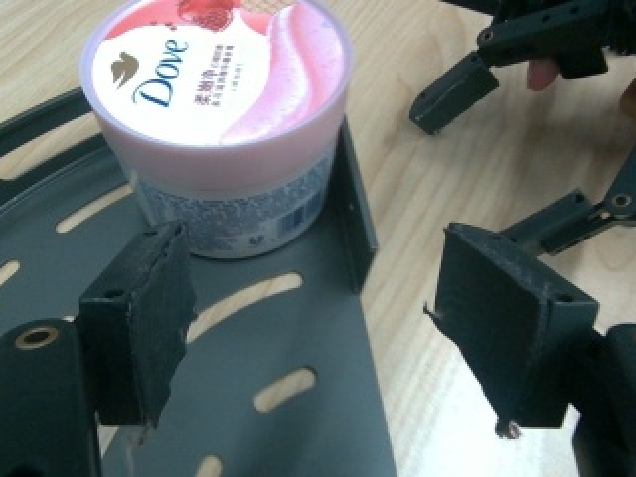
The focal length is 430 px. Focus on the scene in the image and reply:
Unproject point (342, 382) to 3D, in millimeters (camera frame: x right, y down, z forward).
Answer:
(9, 54, 164)

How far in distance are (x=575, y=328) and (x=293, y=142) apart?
0.093 meters

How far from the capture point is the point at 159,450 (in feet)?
0.478

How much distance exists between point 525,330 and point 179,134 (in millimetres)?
105

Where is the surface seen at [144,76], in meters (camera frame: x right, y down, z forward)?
(-0.059, -0.055, 0.141)

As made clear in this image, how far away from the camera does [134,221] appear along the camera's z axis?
0.192 meters

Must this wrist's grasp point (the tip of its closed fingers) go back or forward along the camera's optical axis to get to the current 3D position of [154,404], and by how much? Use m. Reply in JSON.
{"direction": "back", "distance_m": 0.039}

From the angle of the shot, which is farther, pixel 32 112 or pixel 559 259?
pixel 559 259

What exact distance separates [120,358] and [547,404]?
0.238 ft

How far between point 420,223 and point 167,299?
147mm

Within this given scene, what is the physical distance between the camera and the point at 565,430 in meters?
0.164

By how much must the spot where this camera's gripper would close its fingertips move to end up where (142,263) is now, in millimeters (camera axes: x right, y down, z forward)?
(-32, -3, -34)

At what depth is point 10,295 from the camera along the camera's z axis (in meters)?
0.169

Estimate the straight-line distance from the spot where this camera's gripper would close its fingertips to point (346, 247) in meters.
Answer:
0.079

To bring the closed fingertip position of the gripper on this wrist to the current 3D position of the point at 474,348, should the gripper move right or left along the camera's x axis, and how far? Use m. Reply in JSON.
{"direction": "right", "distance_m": 0.033}

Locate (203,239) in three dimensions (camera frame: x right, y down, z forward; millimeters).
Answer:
(-46, 0, 172)

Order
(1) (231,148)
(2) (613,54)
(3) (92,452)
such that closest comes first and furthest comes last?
(3) (92,452)
(1) (231,148)
(2) (613,54)

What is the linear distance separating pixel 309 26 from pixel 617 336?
0.139m

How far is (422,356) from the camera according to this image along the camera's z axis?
17.4 centimetres

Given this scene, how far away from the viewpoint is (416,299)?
187 millimetres

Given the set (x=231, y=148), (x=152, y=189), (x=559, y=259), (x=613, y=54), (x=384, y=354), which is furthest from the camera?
(x=613, y=54)

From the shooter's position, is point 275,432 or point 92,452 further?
point 275,432

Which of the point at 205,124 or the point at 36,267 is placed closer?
the point at 205,124

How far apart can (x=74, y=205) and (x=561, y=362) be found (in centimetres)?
19.9

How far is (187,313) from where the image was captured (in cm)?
9.6

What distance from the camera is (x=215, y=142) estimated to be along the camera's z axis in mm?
129

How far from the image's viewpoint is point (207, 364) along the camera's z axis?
0.534ft
